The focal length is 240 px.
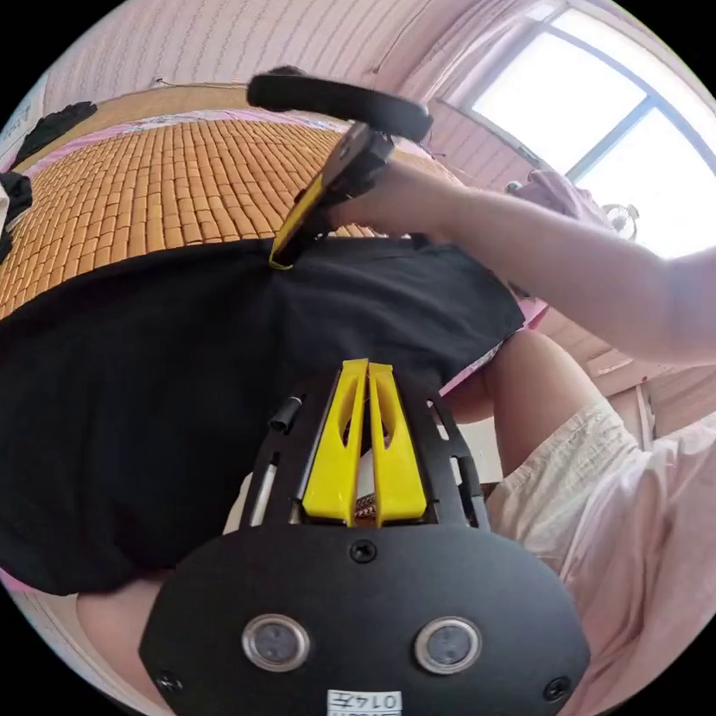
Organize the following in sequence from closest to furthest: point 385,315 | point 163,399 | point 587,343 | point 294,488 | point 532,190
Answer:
point 294,488 → point 163,399 → point 385,315 → point 532,190 → point 587,343

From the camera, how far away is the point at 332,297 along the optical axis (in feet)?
0.919

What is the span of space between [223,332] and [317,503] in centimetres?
20.5

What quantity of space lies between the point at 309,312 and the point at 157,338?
0.518ft

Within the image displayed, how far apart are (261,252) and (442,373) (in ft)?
0.915

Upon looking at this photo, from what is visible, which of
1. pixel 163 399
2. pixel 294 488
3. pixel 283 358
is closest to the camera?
pixel 294 488

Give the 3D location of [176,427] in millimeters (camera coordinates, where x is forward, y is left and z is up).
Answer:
(164, 150, -57)

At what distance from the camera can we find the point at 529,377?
35.2cm

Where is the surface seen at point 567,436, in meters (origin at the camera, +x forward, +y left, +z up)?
(0.231, -0.270, -0.102)

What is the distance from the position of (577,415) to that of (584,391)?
6.4 cm

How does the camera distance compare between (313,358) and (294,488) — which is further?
(313,358)

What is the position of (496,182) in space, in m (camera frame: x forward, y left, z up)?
(1.233, -0.929, 1.212)

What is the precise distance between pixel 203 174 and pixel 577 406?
0.729 meters

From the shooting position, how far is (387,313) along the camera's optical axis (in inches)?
11.90

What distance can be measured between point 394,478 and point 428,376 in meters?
0.236

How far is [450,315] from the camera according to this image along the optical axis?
360 mm

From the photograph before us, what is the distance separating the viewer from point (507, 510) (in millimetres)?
222

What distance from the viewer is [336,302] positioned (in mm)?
279

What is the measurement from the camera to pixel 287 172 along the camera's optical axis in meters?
0.410

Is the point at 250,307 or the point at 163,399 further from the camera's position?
the point at 250,307

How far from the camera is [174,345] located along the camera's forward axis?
0.613ft

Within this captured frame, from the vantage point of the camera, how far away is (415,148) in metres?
1.012

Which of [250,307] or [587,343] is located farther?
[587,343]
